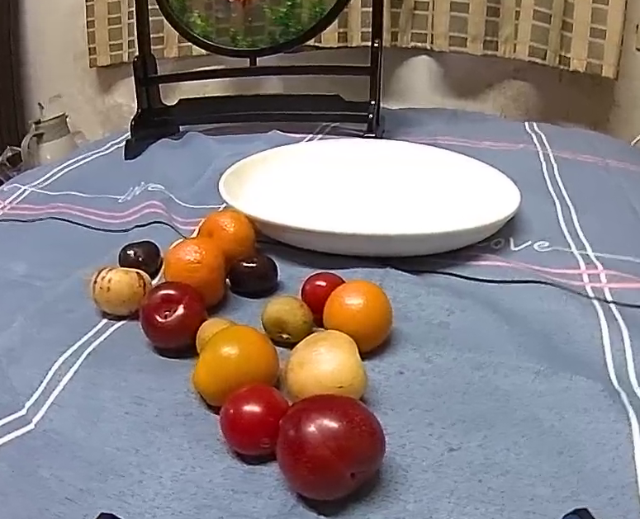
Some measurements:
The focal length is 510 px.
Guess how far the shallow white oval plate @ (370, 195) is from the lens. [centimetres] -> 46.5 cm
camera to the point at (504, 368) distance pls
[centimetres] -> 24.8 cm
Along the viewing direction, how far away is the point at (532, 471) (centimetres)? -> 18.7 cm
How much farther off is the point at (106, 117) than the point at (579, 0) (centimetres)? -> 58.4 cm
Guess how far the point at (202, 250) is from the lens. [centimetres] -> 30.4 cm
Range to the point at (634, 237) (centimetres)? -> 39.1 cm
